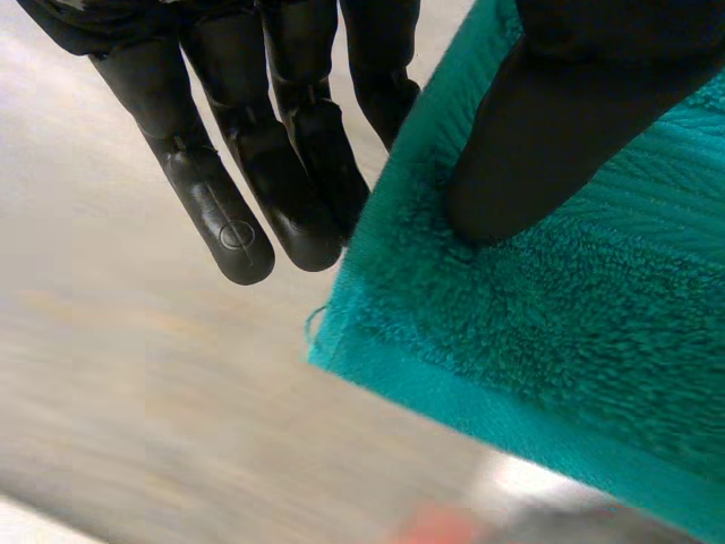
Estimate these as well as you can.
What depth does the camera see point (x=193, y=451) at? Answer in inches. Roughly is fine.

22 inches from the camera.

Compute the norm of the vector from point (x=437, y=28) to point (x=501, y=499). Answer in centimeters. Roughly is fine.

roughly 63 centimeters

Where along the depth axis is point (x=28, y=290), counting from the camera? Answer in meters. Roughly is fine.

I'd estimate 0.55 meters.

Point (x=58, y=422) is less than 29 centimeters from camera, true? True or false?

False

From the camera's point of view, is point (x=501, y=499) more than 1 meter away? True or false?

False

